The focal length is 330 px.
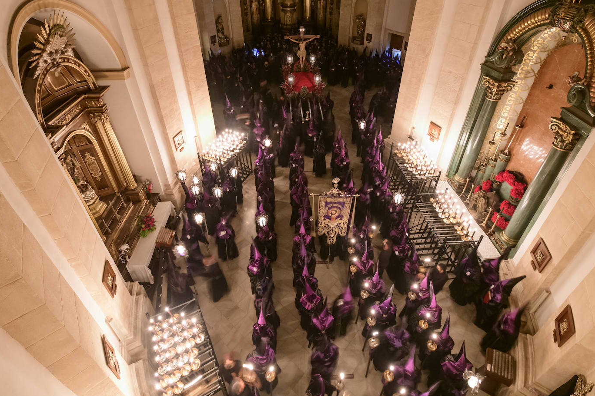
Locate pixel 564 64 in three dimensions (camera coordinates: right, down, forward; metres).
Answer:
(5.55, -2.77, 6.80)

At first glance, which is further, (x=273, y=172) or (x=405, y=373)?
(x=273, y=172)

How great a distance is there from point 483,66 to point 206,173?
303 inches

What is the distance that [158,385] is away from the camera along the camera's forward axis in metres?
4.97

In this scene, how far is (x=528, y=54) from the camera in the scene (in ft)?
24.5

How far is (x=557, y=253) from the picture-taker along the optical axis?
5.66m

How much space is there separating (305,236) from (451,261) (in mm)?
3602

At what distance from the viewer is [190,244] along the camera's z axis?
750 cm

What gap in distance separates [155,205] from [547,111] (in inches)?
393

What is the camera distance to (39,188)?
3783 millimetres

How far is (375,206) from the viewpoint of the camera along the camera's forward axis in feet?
30.0

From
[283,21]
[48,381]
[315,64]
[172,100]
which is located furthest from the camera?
[283,21]

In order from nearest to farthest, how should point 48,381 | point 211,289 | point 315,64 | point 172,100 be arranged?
point 48,381 < point 211,289 < point 172,100 < point 315,64

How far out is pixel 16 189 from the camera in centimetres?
353

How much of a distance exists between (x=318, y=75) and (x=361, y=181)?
20.3 ft

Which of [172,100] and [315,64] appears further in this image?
[315,64]

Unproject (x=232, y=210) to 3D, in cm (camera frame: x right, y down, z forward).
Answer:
(-188, 36, 945)

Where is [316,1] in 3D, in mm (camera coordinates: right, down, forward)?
(1354, -13789, 22924)

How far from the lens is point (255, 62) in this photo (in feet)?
57.3

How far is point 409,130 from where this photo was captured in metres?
11.3

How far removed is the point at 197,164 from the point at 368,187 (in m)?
5.58

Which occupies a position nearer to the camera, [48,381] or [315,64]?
[48,381]

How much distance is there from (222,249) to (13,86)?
5367mm
